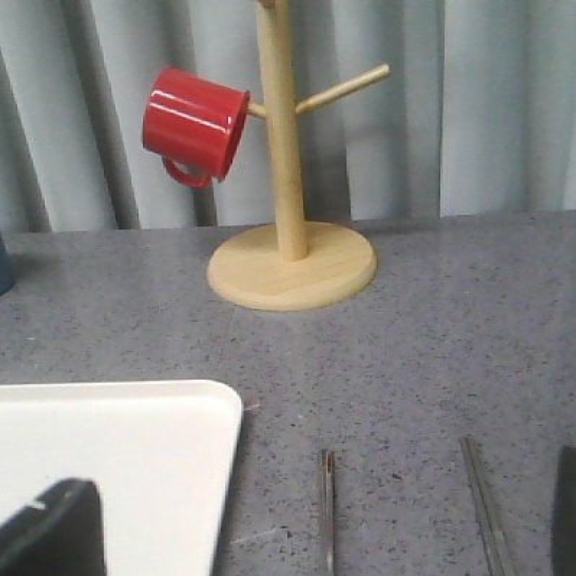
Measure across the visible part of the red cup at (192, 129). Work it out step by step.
True size ~ 7.1 cm
Edges: (145, 115), (237, 144)
Size in the image = sqrt((237 - 145)**2 + (144 - 115)**2) = 96 px
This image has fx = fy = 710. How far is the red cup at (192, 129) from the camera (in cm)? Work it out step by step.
Distance from the camera = focal length * true size / size in the image = 710 * 7.1 / 96 = 52.5 cm
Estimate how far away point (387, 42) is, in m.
0.63
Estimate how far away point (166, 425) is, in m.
0.46
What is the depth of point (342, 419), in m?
0.46
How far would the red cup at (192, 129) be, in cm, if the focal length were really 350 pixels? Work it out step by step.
Distance from the camera = focal length * true size / size in the image = 350 * 7.1 / 96 = 25.9 cm
